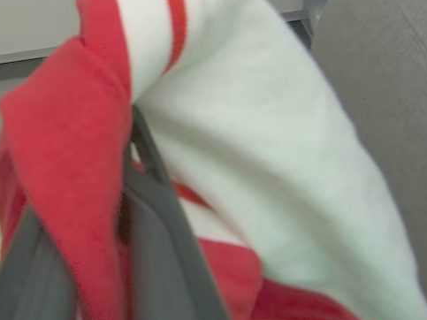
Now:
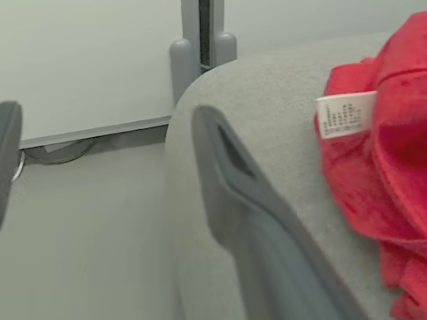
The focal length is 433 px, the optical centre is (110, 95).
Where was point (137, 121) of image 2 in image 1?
hidden
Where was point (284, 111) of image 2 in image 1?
out of view
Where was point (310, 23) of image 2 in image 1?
out of view
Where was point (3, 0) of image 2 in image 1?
out of view
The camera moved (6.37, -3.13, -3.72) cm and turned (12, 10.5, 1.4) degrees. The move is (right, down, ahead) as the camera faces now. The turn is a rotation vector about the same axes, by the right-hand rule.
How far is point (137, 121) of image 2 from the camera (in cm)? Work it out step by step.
Same point in image 1: hidden, so can't triangulate
Depth by eye ≈ 85.6 cm
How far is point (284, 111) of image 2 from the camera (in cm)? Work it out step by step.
Same point in image 1: out of view, so can't triangulate
Depth by eye ≈ 37.1 cm
